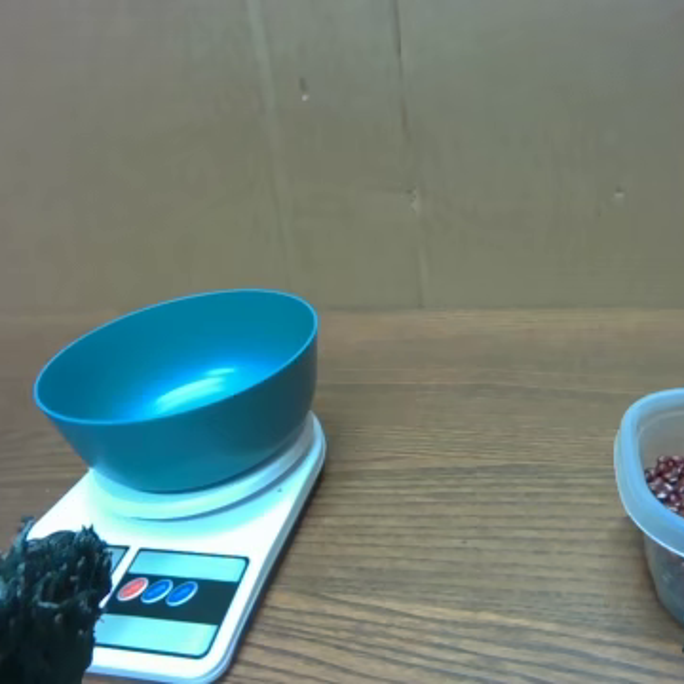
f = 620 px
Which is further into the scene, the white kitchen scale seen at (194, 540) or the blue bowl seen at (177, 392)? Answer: The blue bowl.
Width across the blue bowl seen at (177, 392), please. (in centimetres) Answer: Roughly 13.8 centimeters.
